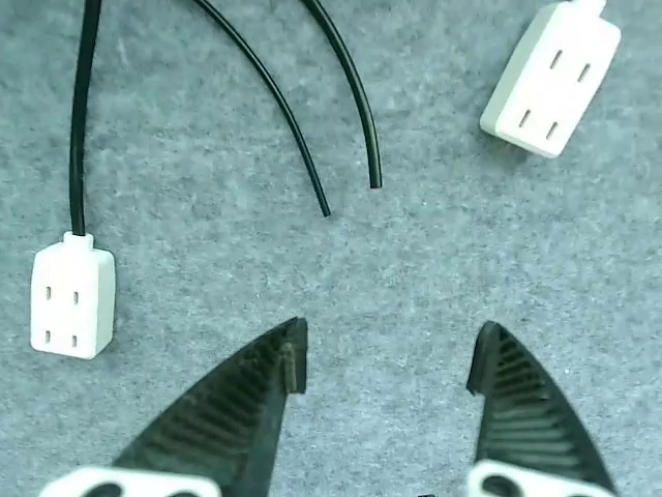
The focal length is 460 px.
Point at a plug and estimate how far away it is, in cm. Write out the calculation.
Position in the image: (562, 57)
Endpoints: (514, 50), (595, 91)
Apparent size = sqrt((595 - 514)^2 + (91 - 50)^2) = 91 px
Physical size ≈ 3.3 cm
Distance = focal length * physical size / apparent size = 460 * 3.3 / 91 = 16.7 cm
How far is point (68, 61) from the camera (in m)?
0.19
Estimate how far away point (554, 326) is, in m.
0.23
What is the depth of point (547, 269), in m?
0.22
